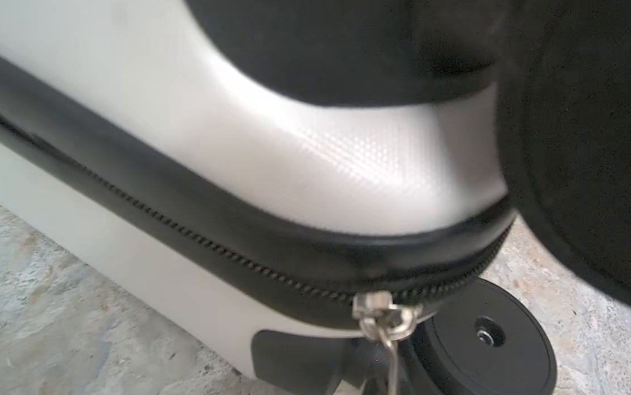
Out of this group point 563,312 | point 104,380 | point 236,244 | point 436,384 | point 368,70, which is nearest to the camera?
point 368,70

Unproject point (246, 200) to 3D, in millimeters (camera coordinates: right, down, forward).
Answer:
(-13, 0, 79)

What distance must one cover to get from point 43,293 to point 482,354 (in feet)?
0.653

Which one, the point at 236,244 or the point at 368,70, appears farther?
the point at 236,244

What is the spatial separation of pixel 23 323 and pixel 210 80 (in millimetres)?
177

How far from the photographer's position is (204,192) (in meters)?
0.080

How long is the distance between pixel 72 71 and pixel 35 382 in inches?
5.68

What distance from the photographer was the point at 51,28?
81 mm

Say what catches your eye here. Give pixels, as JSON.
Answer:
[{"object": "black zipper band", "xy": [151, 195]}, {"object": "slider", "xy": [376, 312]}]

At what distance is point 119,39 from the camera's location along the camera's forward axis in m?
0.074

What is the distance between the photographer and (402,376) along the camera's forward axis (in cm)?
9.2

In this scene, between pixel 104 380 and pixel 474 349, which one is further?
pixel 104 380

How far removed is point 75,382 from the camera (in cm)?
17.6

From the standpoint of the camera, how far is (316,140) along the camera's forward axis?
67 mm

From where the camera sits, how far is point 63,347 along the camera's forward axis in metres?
0.186

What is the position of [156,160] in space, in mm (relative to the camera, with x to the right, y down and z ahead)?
(-31, -7, 83)

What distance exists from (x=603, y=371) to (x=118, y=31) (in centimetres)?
24.3

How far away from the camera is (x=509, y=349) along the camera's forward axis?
0.147 meters
